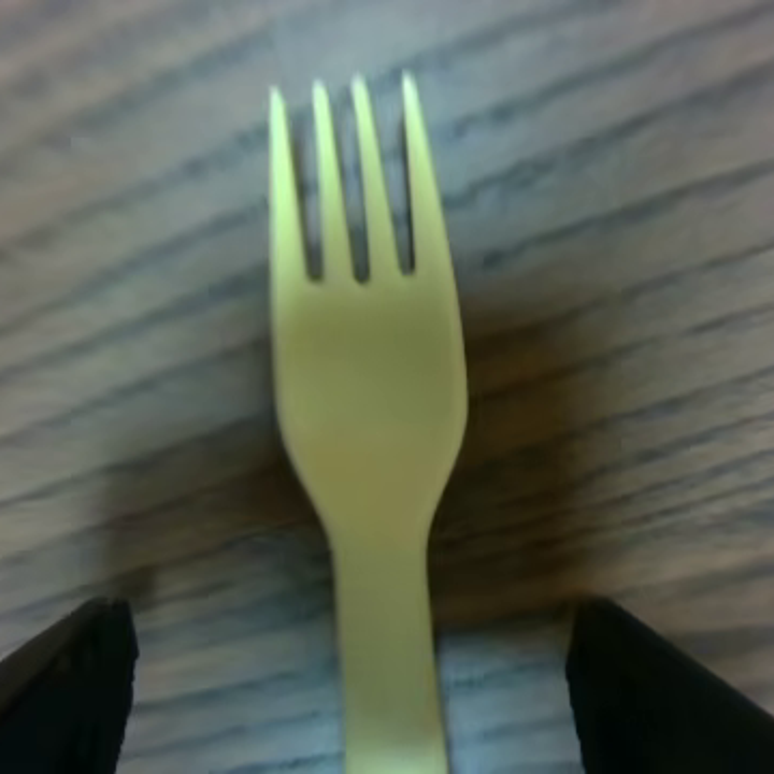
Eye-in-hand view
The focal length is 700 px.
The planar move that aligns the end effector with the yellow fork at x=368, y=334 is 4 mm to the right and 38 mm up.
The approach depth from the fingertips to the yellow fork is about 18 mm.
